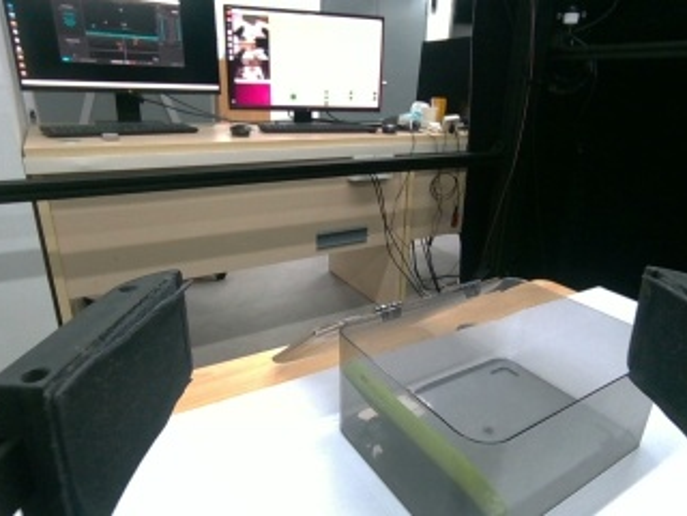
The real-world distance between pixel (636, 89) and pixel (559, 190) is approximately 39.2 centimetres.
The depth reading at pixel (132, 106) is 166.8 centimetres.
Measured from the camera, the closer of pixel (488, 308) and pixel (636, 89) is pixel (488, 308).
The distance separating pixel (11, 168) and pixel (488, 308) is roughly 118.5 centimetres.
